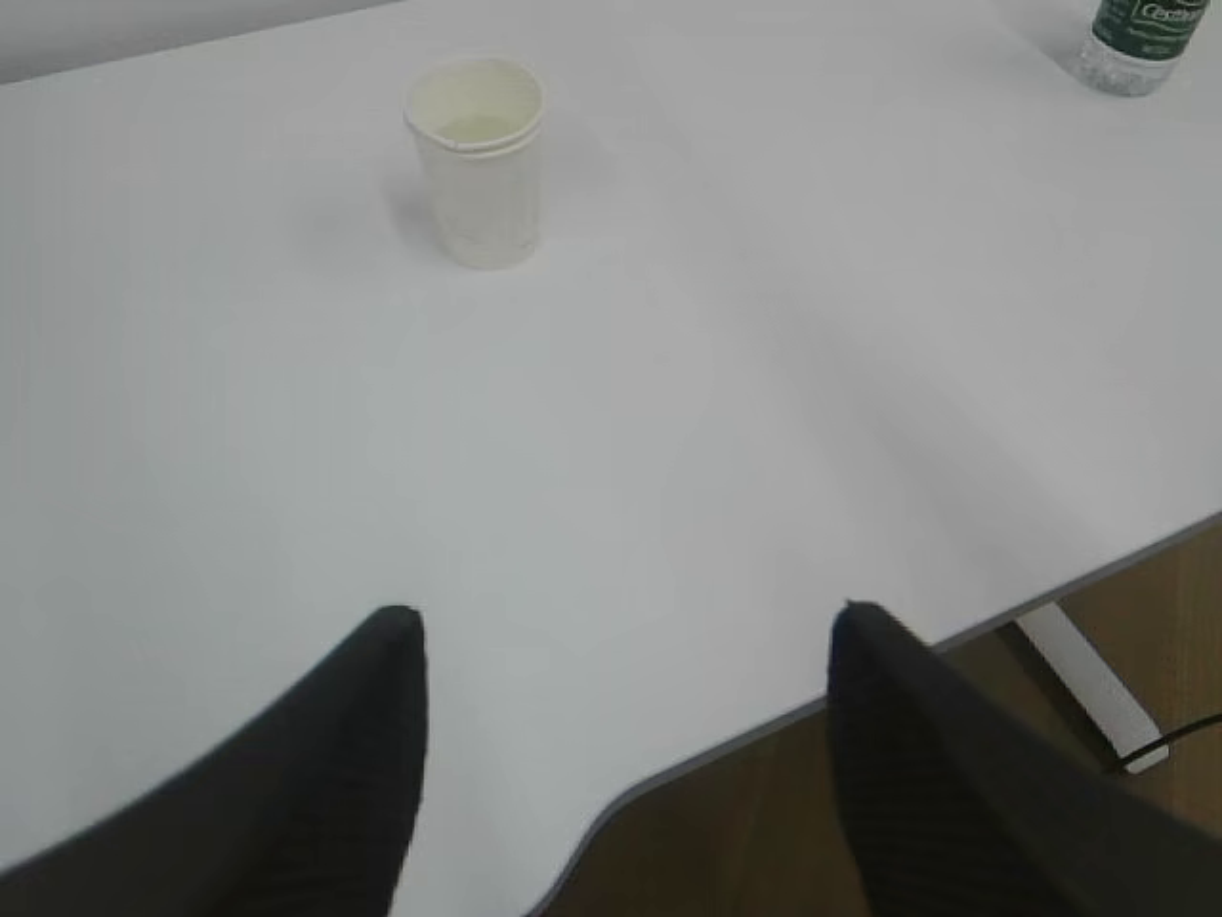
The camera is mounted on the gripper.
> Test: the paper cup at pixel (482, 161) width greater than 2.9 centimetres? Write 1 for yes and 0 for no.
1
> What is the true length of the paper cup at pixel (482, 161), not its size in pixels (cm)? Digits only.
10.3
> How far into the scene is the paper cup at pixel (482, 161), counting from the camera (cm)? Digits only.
44.0
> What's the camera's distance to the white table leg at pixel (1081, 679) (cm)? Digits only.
113.0
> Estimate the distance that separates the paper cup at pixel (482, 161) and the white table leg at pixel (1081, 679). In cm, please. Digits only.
102.1
